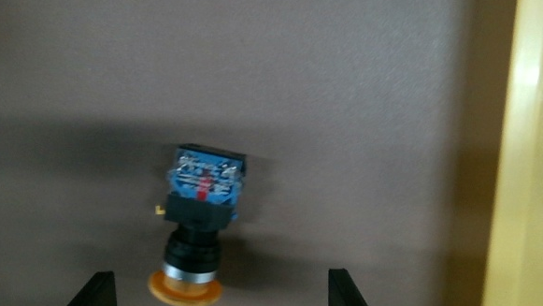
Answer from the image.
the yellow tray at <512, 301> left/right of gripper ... right
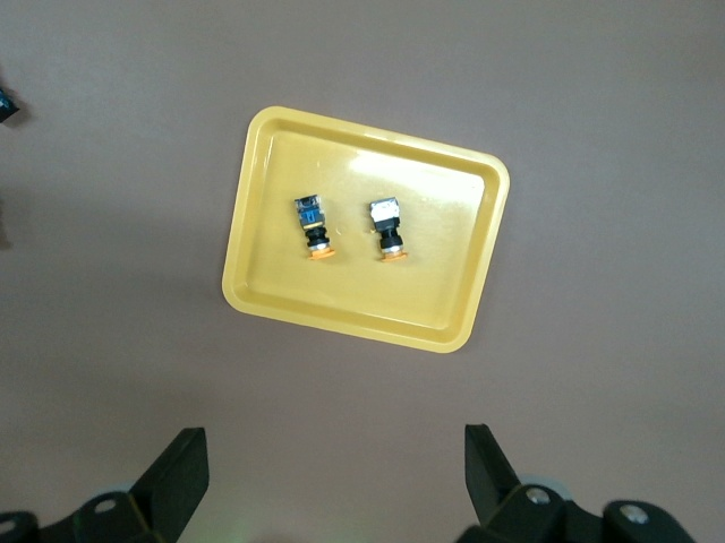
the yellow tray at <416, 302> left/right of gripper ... right
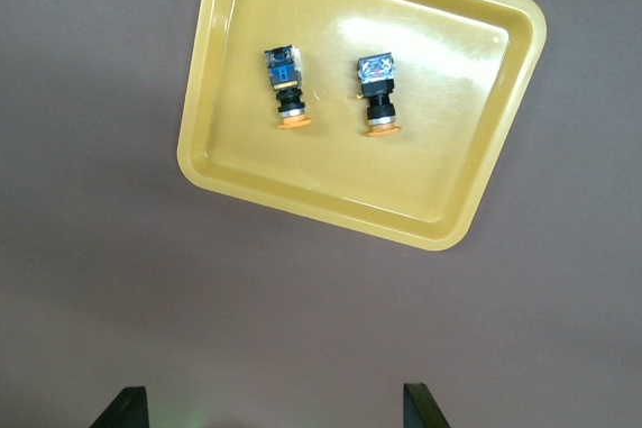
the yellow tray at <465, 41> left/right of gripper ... right
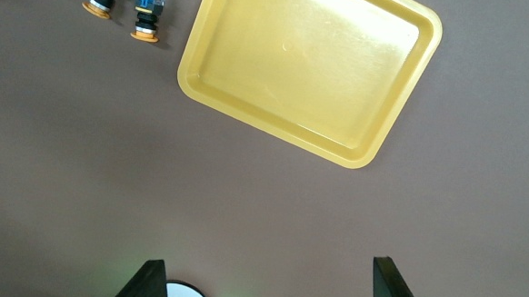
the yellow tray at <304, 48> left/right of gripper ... right
